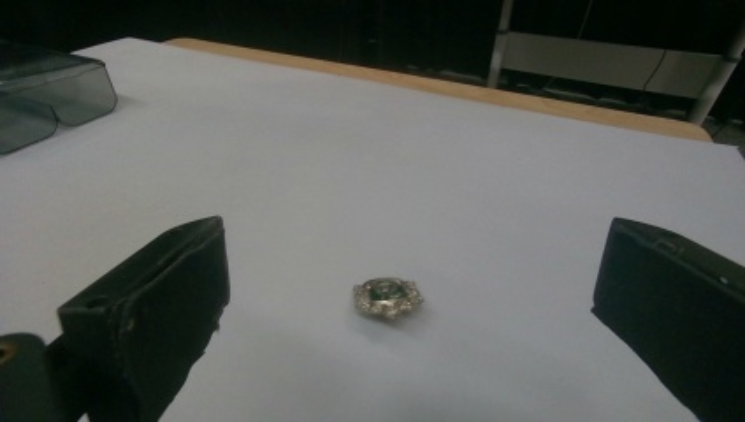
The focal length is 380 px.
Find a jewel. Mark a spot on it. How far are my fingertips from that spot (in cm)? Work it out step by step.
Where the fingertips would meet: pixel (401, 233), depth ≈ 11.2 cm
Jewel: pixel (389, 298), depth ≈ 18.8 cm
Ahead = object depth − fingertip depth = 18.8 − 11.2 = 7.6 cm
Right of the fingertips ≈ 0.0 cm
Down from the fingertips ≈ 3.7 cm
Distance = √(ahead² + right² + down²) = √(7.6² + 0.0² + 3.7²) = 8.5 cm
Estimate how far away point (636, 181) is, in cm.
29.1
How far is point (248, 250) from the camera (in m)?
0.23
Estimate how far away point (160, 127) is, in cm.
36.2
